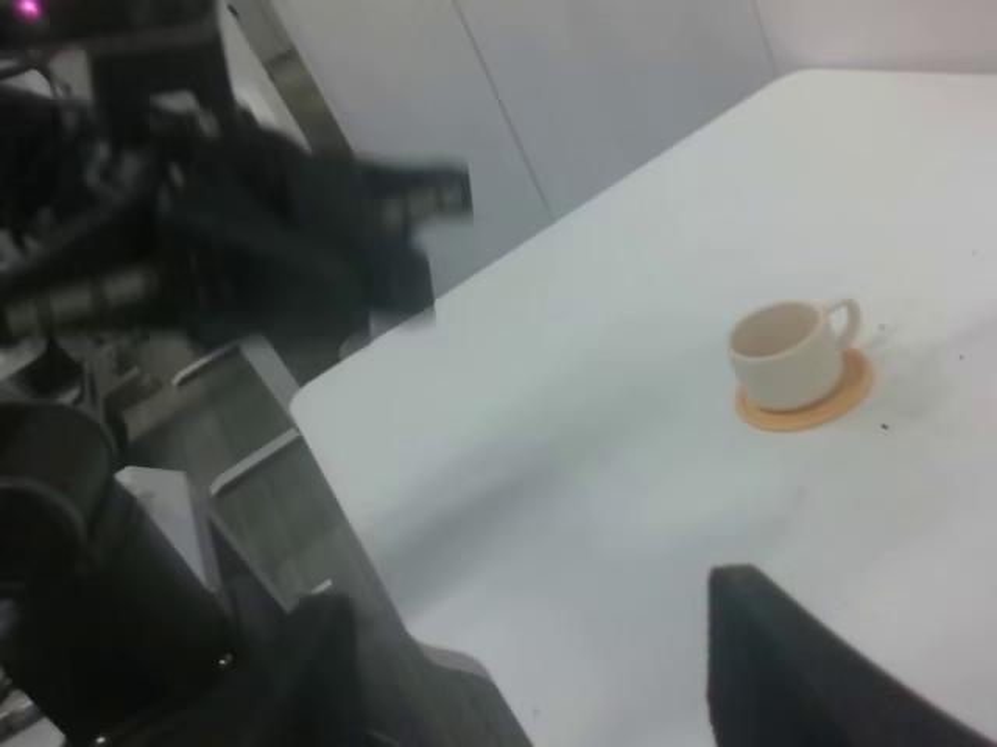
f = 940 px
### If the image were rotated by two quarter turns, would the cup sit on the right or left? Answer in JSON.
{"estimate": "left"}

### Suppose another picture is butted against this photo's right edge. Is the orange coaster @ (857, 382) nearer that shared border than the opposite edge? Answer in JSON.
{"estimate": "yes"}

